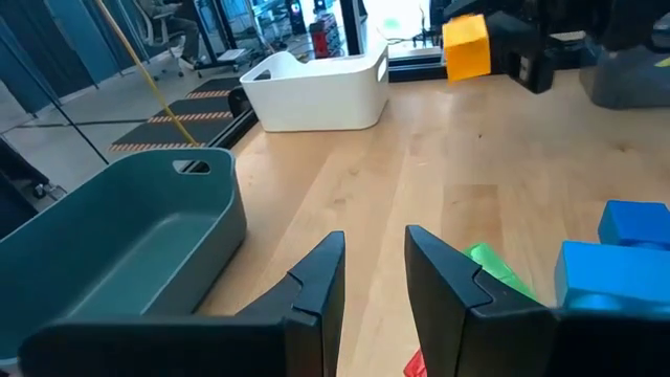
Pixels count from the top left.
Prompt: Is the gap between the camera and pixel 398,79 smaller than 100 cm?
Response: Yes.

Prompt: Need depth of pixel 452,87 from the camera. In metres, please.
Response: Maybe 0.51 m.

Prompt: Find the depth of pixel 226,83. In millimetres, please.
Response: I'd estimate 3705 mm.

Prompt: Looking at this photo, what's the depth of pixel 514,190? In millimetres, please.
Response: 305 mm, roughly.

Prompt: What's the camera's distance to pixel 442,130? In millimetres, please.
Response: 413 mm from the camera.

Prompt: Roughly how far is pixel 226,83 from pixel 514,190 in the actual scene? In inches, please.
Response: I get 152 in.

